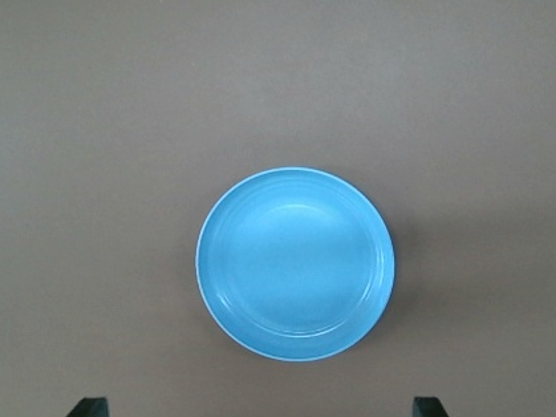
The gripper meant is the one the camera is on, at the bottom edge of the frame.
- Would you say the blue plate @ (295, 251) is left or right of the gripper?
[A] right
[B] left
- [A] right
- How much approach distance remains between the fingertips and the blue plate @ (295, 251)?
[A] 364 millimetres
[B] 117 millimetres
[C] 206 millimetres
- [A] 364 millimetres
